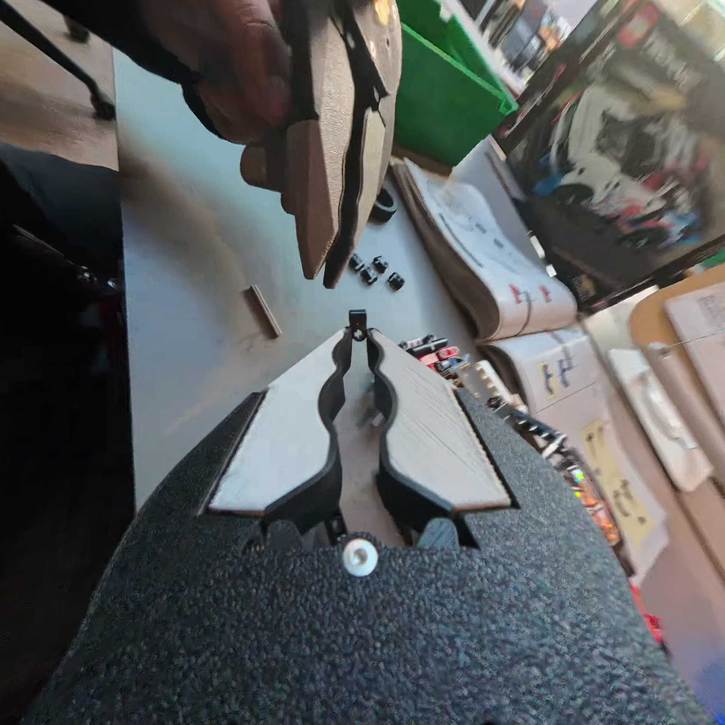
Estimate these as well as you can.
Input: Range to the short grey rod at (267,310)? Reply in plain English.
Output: The short grey rod at (267,310) sits 20.0 cm from the camera.
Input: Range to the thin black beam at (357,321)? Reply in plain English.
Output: The thin black beam at (357,321) sits 14.7 cm from the camera.
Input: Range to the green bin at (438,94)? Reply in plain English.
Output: The green bin at (438,94) sits 36.3 cm from the camera.
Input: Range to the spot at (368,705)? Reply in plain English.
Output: The spot at (368,705) sits 3.8 cm from the camera.
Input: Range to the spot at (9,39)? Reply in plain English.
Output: The spot at (9,39) sits 94.2 cm from the camera.
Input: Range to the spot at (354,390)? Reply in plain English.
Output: The spot at (354,390) sits 21.7 cm from the camera.
